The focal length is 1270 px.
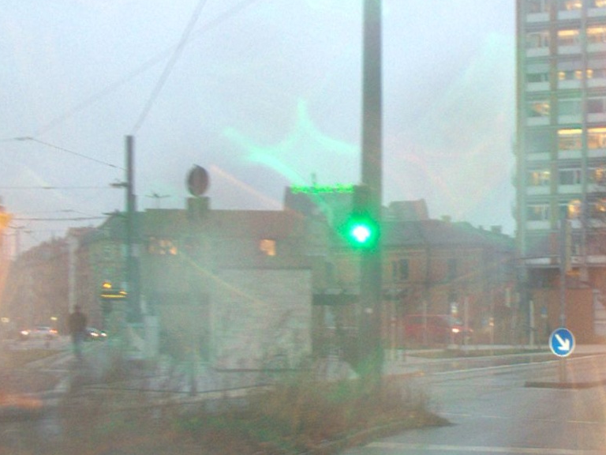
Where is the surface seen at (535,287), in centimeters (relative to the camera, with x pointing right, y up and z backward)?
(516, -126, -2804)

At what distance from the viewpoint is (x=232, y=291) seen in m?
36.6

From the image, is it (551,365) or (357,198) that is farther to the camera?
(551,365)

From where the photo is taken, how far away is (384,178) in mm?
18469

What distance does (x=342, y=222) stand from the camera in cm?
1812

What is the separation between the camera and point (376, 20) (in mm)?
18695

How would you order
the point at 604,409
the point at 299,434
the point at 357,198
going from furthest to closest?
the point at 604,409, the point at 357,198, the point at 299,434

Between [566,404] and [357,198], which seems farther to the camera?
[566,404]

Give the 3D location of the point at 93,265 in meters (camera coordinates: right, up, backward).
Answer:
(-3.93, -0.70, -24.49)

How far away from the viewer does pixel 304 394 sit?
15611mm

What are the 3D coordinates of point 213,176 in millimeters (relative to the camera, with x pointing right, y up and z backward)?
(-1858, 1001, -27172)

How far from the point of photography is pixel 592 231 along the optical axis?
91.4 feet

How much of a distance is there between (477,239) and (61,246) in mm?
9289

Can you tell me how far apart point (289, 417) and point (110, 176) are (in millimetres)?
10891

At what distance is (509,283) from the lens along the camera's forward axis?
92.5ft

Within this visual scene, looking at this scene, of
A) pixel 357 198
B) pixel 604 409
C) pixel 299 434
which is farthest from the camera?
pixel 604 409

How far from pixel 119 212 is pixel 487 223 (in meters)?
8.38

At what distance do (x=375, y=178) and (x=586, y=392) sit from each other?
1137 centimetres

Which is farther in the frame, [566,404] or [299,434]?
[566,404]

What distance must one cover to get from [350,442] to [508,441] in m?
14.0

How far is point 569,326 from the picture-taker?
2782 centimetres

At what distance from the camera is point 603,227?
2780cm

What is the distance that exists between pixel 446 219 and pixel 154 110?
723 cm
